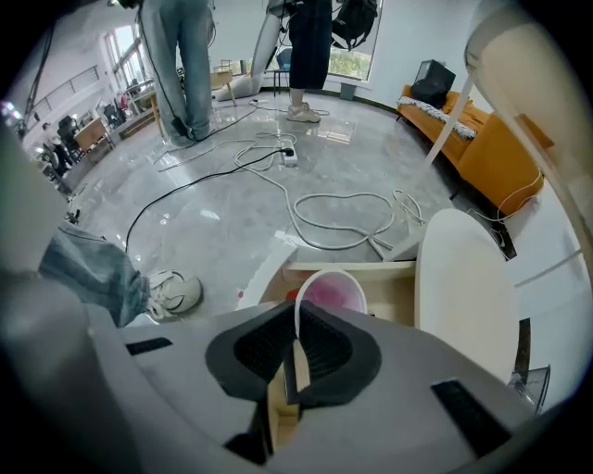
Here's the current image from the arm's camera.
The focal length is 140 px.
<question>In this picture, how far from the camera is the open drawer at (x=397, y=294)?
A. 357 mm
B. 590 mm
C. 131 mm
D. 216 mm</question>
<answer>D.</answer>
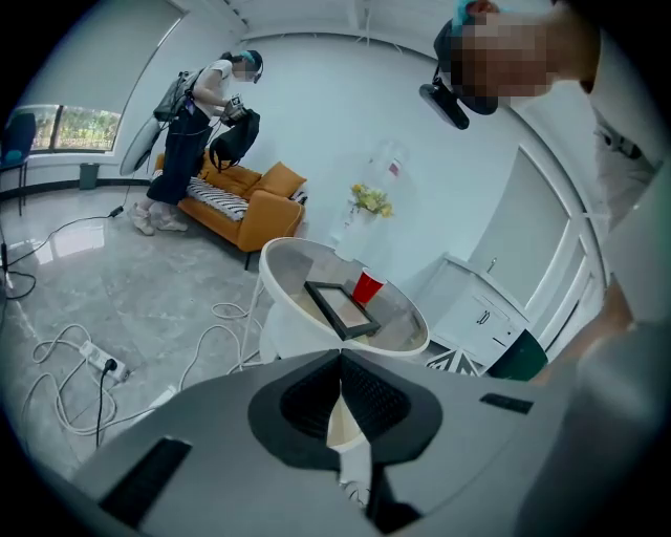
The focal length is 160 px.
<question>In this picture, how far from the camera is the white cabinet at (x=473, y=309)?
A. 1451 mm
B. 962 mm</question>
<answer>B.</answer>
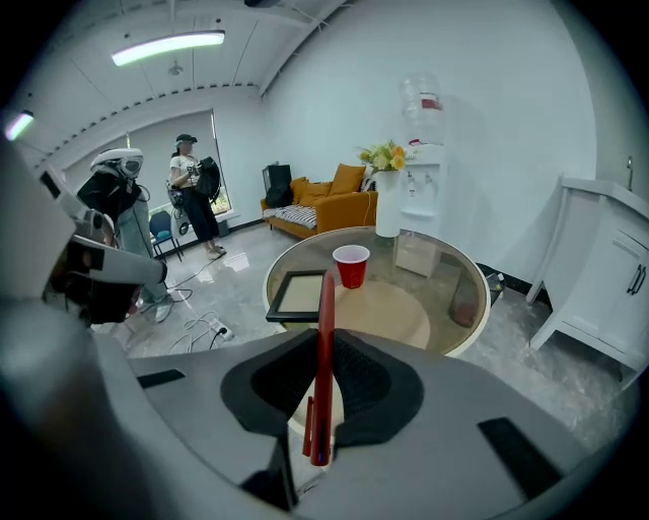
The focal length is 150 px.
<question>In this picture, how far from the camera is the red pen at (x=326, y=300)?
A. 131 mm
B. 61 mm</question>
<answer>A.</answer>
